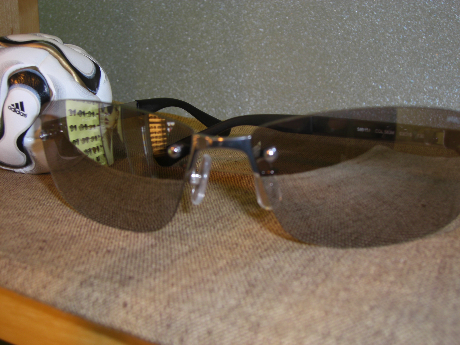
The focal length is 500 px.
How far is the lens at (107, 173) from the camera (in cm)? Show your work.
Endpoints: (40, 132), (193, 132)
Actual size: about 4.7 cm
Apparent size = 193 - 40 = 153 px
Depth = focal length * actual size / apparent size = 500 * 4.7 / 153 = 15.4 cm
